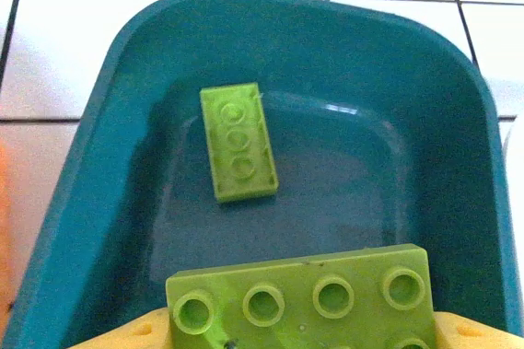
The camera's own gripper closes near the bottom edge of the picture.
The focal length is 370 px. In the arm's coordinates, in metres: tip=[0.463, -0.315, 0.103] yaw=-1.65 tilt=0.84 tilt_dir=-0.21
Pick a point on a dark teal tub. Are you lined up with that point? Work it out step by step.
Dark teal tub: pixel (276, 20)
Going straight down, the gripper lands at: (298, 334)
Error right in the image: about -0.005 m
Error up in the image: about 0.139 m
Image right, in the arm's axes = (cos(yaw), sin(yaw)) = (cos(-1.65), sin(-1.65)) = (-0.079, -0.997)
Image up, in the arm's axes = (-sin(yaw), cos(yaw)) = (0.997, -0.079)
Move = error right * image right + error up * image up = -0.005 * (-0.079, -0.997) + 0.139 * (0.997, -0.079) = (0.139, -0.006) m
New position = tip + move = (0.463, -0.315) + (0.139, -0.006) = (0.602, -0.321) m
Distance to move = sqrt(0.139^2 + (-0.006)^2) = 0.139 m
Lined up (within 0.02 m)? 0.139 >= 0.02, so no
